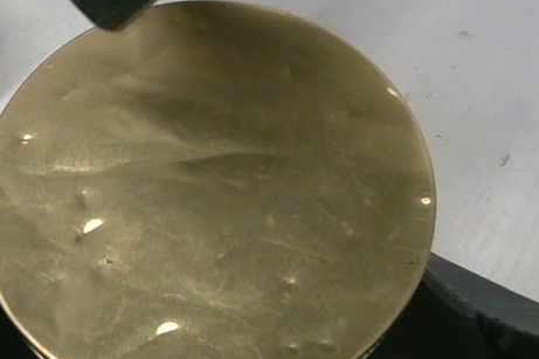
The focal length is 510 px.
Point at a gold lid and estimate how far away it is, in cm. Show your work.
Position in the image: (204, 192)
Edge pixels: (25, 83), (380, 337)
Size in the image = √((380 − 25)² + (337 − 83)²) = 437 px
True size ≈ 7.8 cm
Depth = focal length × true size ÷ size in the image = 510 × 7.8 ÷ 437 = 9.1 cm
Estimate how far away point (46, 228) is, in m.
0.084
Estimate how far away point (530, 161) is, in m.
0.170
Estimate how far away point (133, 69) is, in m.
0.100
